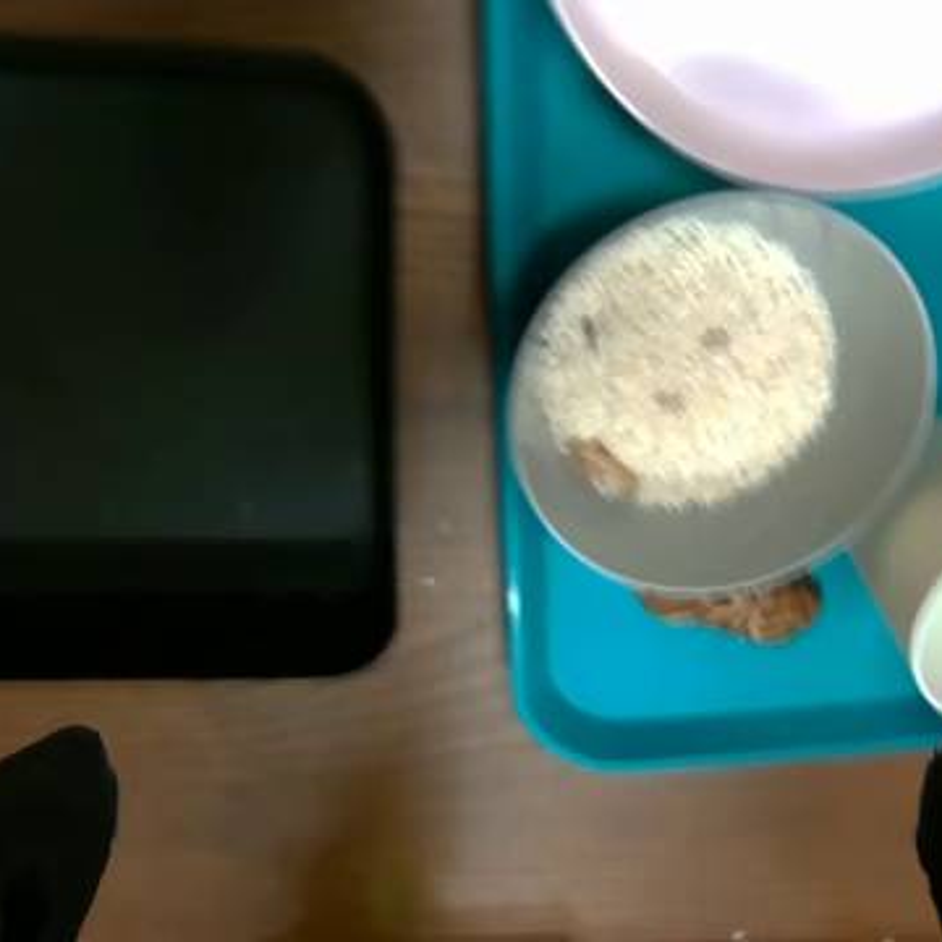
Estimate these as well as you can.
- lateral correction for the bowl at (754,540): Right
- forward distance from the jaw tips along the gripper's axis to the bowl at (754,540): 0.17 m
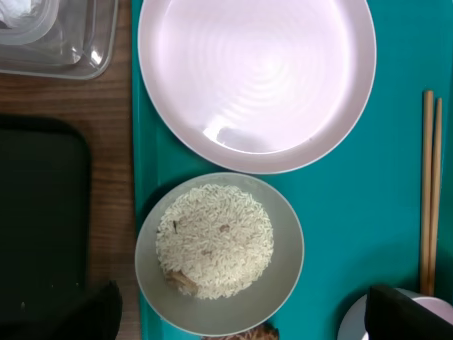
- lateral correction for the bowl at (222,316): Left
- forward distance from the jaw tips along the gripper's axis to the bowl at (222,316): 0.11 m
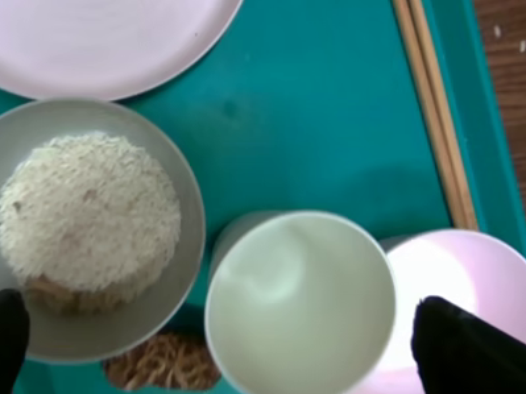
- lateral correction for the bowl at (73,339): Left
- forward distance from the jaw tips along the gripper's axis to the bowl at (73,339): 0.08 m
